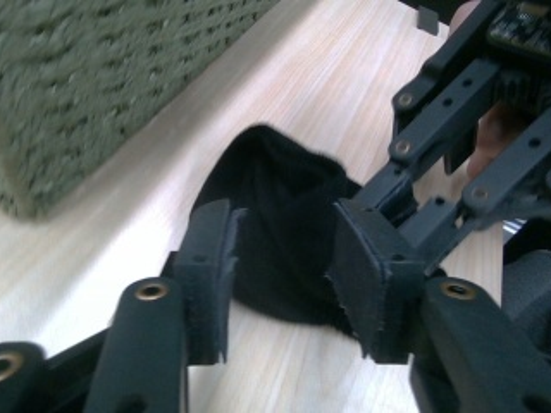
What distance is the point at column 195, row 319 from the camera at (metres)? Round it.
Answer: Roughly 0.07 m.
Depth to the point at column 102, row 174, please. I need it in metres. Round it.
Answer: Somewhere near 0.16 m.
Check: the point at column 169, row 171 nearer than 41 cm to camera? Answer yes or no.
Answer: yes
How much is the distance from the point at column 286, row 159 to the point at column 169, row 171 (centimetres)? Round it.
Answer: I'd say 6 cm.
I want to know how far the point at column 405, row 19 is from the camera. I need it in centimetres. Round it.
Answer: Roughly 35 cm.
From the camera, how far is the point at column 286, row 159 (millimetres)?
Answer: It's roughly 185 mm from the lens.
